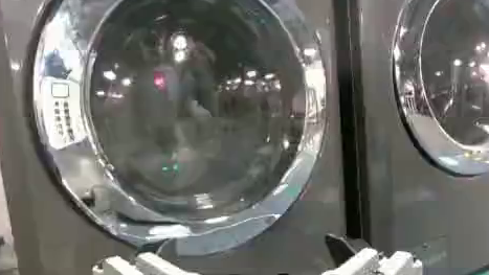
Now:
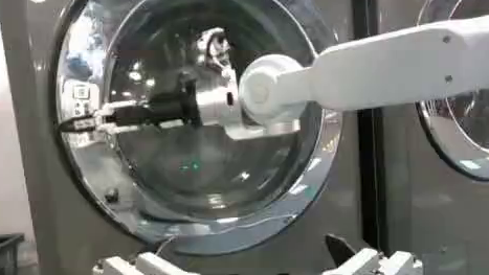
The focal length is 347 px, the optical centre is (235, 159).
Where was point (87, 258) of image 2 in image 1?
[70, 262]
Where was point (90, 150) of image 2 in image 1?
[70, 151]
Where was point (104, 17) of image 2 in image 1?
[83, 13]
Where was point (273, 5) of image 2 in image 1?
[255, 3]
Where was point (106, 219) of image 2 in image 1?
[87, 221]
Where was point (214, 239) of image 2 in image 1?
[198, 240]
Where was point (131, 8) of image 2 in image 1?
[111, 4]
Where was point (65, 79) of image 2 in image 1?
[43, 77]
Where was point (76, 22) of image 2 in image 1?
[54, 18]
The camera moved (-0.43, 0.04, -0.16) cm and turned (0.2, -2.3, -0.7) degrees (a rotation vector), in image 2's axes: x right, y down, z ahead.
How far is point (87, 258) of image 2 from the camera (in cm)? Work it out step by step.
Same point in image 1: (70, 262)
Lens distortion: small
Without the rotation = (70, 262) rotated by (-0.2, 2.3, 0.7) degrees = (85, 260)
Parallax in x = 85 - 87 = -2 px, too small to triangulate
Depth: about 59.4 cm
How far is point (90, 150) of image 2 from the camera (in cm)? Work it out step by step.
Same point in image 1: (70, 151)
Lens distortion: small
Without the rotation = (70, 151) rotated by (-0.2, 2.3, 0.7) degrees = (87, 150)
Parallax in x = 87 - 90 = -3 px, too small to triangulate
Depth: about 56.9 cm
